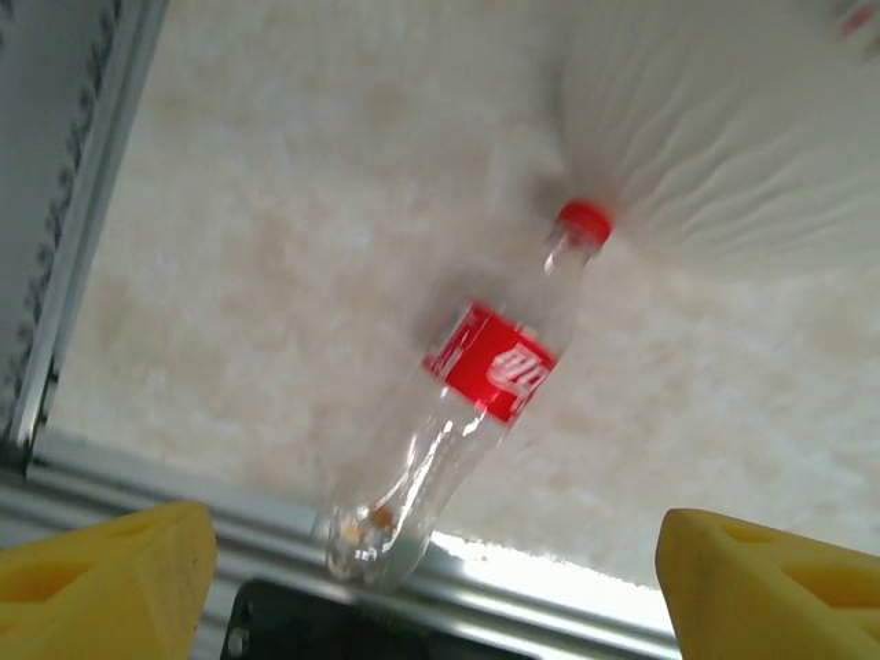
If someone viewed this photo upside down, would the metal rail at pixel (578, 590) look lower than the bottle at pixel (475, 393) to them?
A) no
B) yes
A) no
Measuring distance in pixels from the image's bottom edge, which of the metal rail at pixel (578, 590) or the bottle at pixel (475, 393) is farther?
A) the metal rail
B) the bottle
B) the bottle
